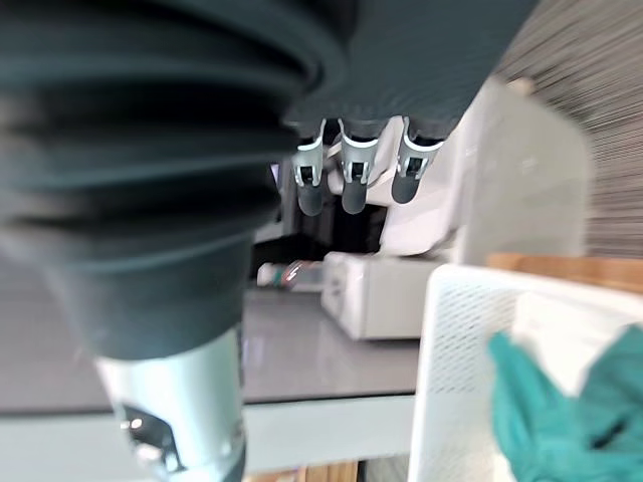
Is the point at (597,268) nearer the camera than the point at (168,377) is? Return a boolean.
false

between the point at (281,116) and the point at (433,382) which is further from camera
the point at (433,382)

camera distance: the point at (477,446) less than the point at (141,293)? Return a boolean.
false

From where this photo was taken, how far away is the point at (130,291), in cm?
6.1 centimeters

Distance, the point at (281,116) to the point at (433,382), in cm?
45.1 centimeters

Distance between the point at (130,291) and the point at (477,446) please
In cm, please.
56.1 centimeters

